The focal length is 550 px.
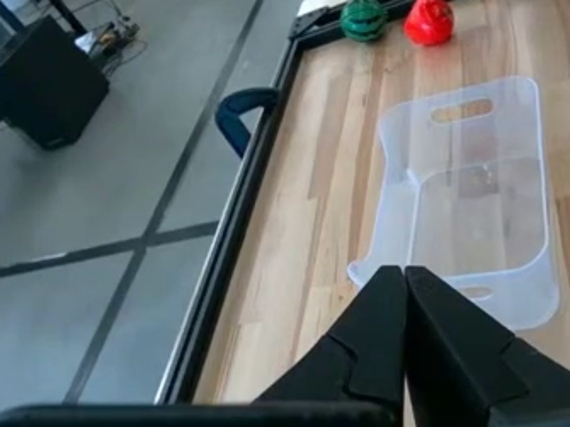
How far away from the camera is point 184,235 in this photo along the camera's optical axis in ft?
7.61

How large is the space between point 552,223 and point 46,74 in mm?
3433

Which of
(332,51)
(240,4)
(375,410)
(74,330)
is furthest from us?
(240,4)

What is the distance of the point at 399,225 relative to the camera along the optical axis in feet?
1.64

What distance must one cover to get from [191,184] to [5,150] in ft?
6.87

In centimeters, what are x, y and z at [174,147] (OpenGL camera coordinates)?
(-55.3, 34.1, -291.1)

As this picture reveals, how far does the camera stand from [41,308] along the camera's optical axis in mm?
2460

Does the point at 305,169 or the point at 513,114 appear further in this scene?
the point at 305,169

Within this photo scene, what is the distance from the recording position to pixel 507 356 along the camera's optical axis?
0.216 feet

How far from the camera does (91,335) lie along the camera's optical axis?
2.17m

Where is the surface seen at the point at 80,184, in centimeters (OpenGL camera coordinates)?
(-107.9, 15.8, -312.2)

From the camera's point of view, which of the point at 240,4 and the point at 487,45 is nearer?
the point at 487,45

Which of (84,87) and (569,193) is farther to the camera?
(84,87)

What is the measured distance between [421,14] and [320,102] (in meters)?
0.17

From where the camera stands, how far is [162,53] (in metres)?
3.96

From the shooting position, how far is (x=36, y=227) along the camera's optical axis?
118.77 inches

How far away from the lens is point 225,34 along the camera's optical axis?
3.67 m

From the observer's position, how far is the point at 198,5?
4.32 metres

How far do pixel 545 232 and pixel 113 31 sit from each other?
4426 millimetres

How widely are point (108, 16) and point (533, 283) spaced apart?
197.08 inches

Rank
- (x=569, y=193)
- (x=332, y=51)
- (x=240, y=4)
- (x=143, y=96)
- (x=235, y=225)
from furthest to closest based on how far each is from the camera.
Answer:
(x=240, y=4) → (x=143, y=96) → (x=332, y=51) → (x=235, y=225) → (x=569, y=193)

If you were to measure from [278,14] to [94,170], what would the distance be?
57.33 inches

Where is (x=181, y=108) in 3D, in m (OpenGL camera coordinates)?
(-0.571, 0.595, -3.189)
